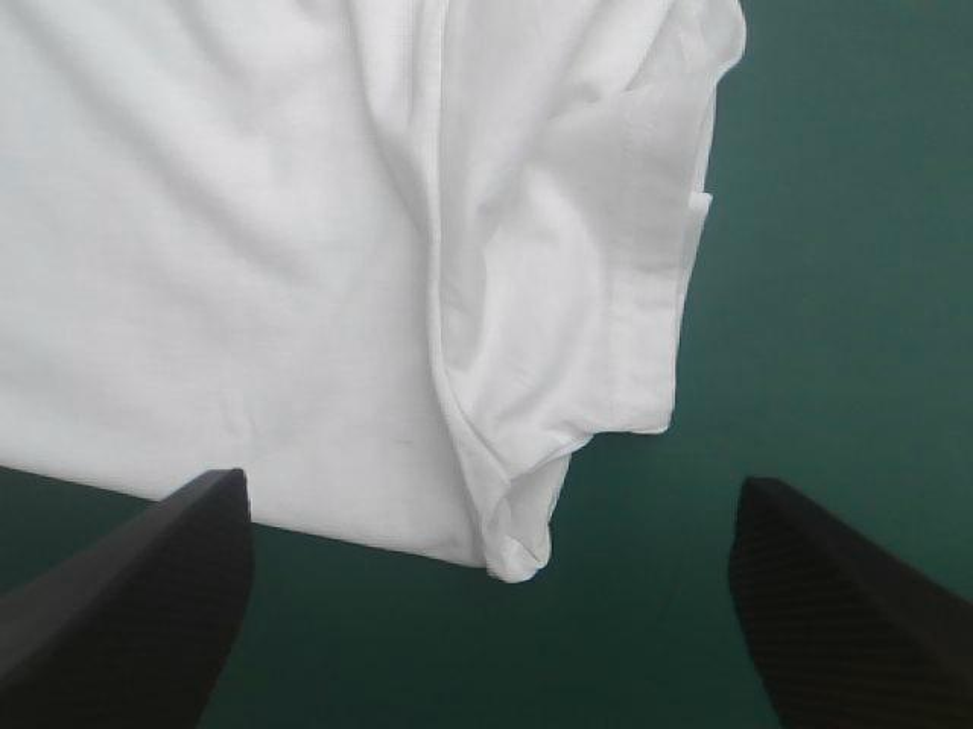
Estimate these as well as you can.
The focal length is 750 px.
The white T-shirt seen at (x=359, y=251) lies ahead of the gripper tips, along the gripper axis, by 0.151m.
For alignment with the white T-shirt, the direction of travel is left.
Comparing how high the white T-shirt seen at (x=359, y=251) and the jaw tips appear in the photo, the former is higher.
